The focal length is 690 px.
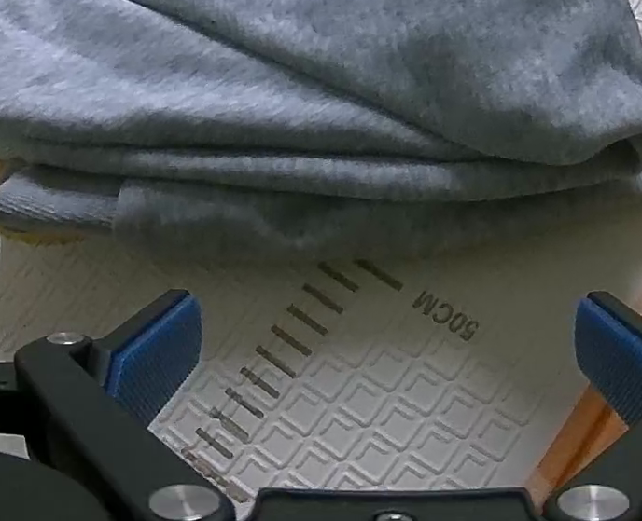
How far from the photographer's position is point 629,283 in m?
0.275

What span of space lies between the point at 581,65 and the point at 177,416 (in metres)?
0.210

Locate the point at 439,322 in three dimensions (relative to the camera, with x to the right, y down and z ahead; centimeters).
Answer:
(4.7, 2.6, 28.1)

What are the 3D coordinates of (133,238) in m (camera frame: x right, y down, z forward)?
(-0.074, -0.007, 0.273)

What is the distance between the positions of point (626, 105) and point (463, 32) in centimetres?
6.5

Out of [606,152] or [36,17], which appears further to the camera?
[36,17]

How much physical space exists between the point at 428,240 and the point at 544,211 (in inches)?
1.90

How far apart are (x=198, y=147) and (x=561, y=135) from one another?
0.135 m

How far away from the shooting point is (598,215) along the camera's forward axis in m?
0.282

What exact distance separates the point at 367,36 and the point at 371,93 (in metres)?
0.023

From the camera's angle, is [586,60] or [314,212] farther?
[314,212]

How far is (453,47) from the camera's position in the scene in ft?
0.799

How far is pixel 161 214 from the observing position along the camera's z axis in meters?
0.268

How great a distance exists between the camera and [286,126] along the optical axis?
0.844ft

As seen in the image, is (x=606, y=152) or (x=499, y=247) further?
(x=499, y=247)

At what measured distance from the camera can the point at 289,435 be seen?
27.9 centimetres

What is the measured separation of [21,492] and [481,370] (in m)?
0.233

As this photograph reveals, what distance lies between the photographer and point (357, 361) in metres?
0.282

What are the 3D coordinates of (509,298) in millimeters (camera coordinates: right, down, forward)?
(76, 17, 279)

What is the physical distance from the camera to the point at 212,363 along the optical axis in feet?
0.952

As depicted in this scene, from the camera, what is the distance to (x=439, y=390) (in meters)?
0.275
